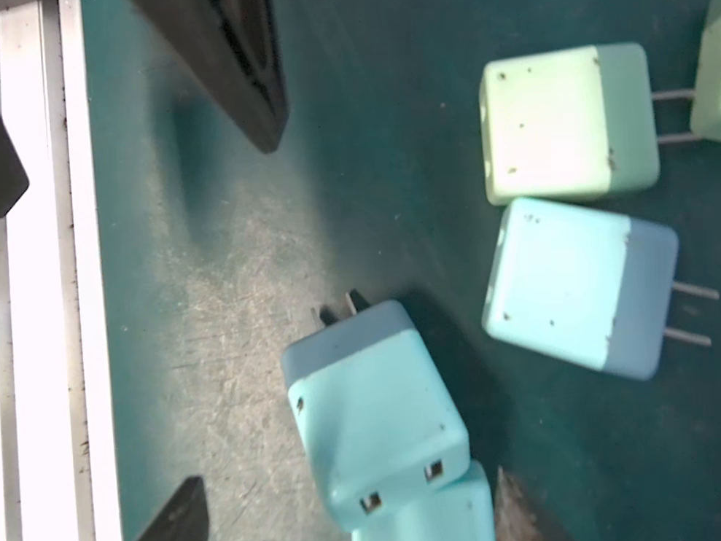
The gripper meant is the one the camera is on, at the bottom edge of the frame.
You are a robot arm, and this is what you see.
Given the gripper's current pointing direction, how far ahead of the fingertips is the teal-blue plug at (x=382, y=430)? Looks like 0.031 m.
